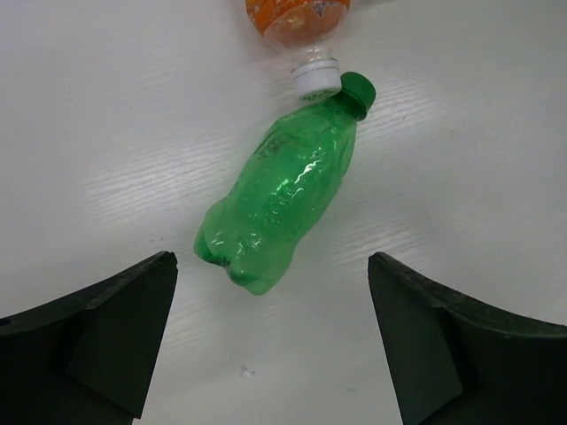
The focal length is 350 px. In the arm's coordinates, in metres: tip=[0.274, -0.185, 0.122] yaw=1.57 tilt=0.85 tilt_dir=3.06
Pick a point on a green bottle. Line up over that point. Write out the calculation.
Green bottle: at (279, 199)
Spot straight below the gripper: (267, 242)
Gap right in the image ~ 0.007 m
Gap up in the image ~ 0.024 m
Image right, in the arm's axes = (cos(yaw), sin(yaw)) = (cos(1.57), sin(1.57)) = (0.001, 1.000)
Image up, in the arm's axes = (-sin(yaw), cos(yaw)) = (-1.000, 0.001)
Move = gap right * image right + gap up * image up = 0.007 * (0.001, 1.000) + 0.024 * (-1.000, 0.001) = (-0.024, 0.007) m
Goal = tip + move = (0.274, -0.185) + (-0.024, 0.007) = (0.250, -0.178) m
Length of the move = sqrt((-0.024)**2 + 0.007**2) = 0.025 m
Already lined up (within 0.02 m)? 0.025 >= 0.02, so no
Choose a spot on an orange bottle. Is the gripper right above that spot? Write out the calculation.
Orange bottle: at (297, 18)
Spot straight below the gripper: (267, 242)
Gap right in the image ~ 0.019 m
Gap up in the image ~ 0.132 m
Image right, in the arm's axes = (cos(yaw), sin(yaw)) = (cos(1.57), sin(1.57)) = (0.001, 1.000)
Image up, in the arm's axes = (-sin(yaw), cos(yaw)) = (-1.000, 0.001)
Move = gap right * image right + gap up * image up = 0.019 * (0.001, 1.000) + 0.132 * (-1.000, 0.001) = (-0.132, 0.019) m
Goal = tip + move = (0.274, -0.185) + (-0.132, 0.019) = (0.142, -0.166) m
Length of the move = sqrt((-0.132)**2 + 0.019**2) = 0.133 m
Lined up (within 0.02 m)? 0.133 >= 0.02, so no
